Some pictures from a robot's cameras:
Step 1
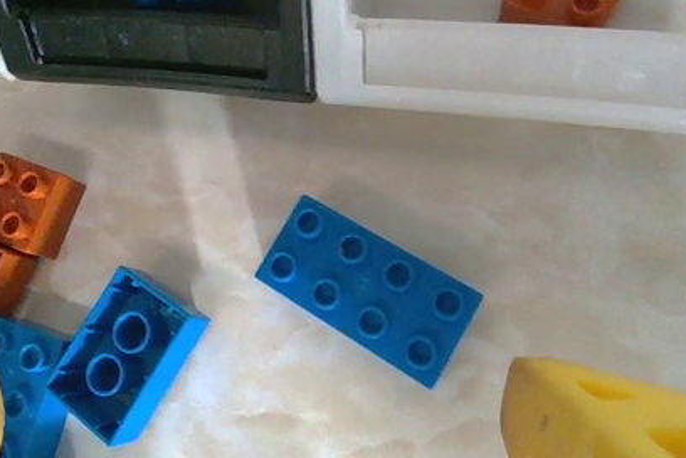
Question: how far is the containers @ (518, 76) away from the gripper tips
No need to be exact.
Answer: Approximately 133 millimetres.

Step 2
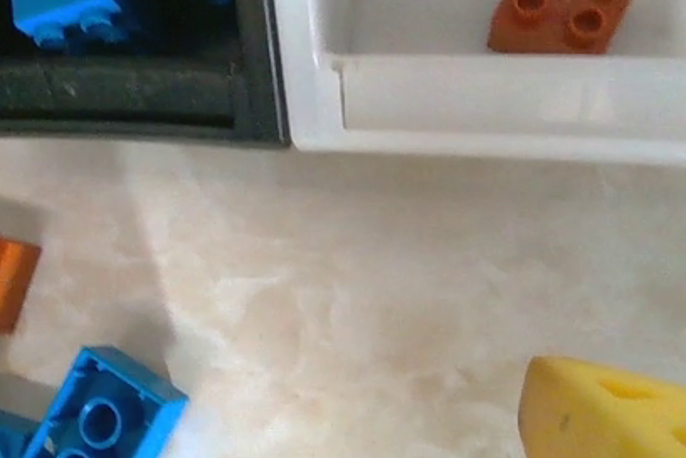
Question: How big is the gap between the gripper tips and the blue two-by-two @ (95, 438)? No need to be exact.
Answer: The fingertips are 118 millimetres from the blue two-by-two @ (95, 438).

